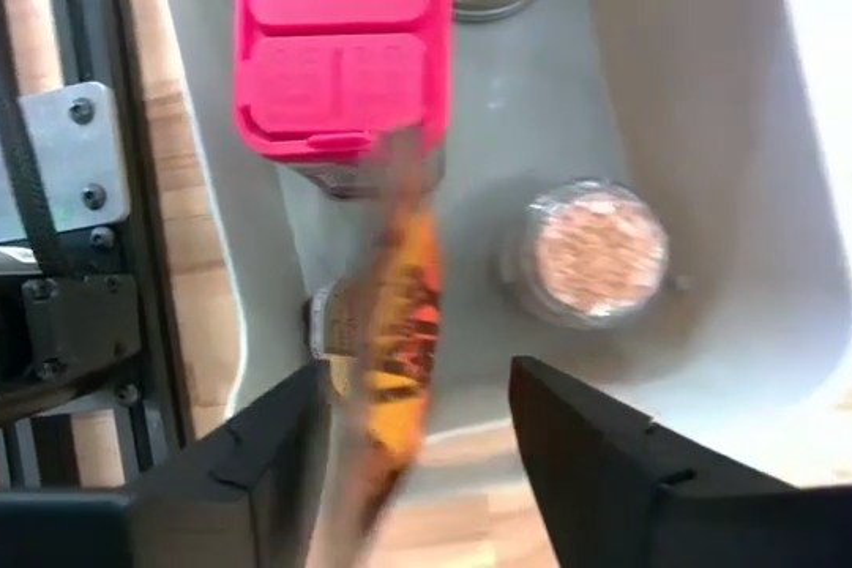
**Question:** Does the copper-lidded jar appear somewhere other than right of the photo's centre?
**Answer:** No.

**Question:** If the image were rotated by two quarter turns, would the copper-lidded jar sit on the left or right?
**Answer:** Left.

